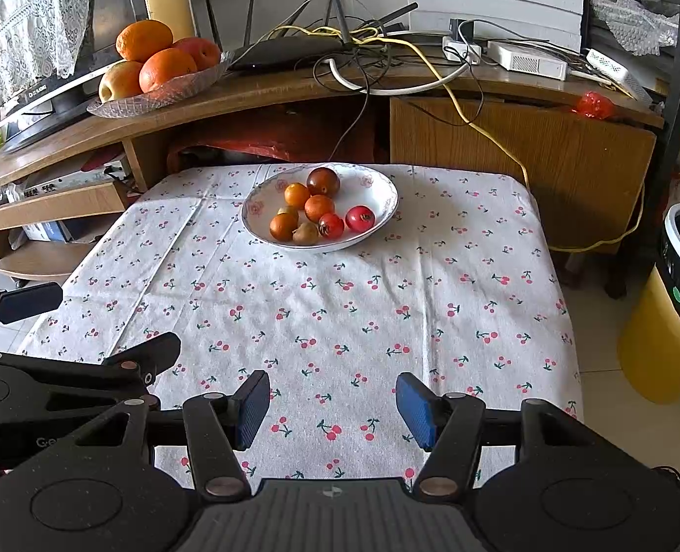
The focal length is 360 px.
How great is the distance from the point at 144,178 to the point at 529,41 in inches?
29.12

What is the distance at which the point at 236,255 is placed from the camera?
0.407 metres

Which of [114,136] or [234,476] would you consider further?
[114,136]

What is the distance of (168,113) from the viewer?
430mm

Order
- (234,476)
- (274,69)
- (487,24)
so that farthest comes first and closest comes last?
(487,24)
(274,69)
(234,476)

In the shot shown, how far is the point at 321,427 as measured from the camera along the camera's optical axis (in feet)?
0.825

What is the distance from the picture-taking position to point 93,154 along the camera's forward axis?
1.814ft

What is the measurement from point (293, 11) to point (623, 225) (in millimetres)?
780

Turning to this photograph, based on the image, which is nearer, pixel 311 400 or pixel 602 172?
pixel 311 400

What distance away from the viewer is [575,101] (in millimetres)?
394

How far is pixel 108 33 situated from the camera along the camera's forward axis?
1.669 ft

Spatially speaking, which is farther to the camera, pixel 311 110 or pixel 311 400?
pixel 311 110

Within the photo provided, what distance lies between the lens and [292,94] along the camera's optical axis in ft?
1.419

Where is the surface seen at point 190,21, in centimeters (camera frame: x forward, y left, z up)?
(51.2, 27.3, 47.7)

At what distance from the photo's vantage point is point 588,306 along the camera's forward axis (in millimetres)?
615

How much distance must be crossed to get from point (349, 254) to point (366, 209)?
5.2 centimetres

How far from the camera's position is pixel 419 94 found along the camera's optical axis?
17.09 inches

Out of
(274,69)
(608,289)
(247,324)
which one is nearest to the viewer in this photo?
(247,324)

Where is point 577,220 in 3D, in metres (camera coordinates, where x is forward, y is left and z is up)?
(0.500, -0.388, 0.095)

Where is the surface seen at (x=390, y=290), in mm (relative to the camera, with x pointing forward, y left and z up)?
(346, -48, -14)

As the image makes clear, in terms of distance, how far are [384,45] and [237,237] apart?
403 millimetres

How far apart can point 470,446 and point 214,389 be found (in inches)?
10.17

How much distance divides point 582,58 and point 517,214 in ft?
1.443
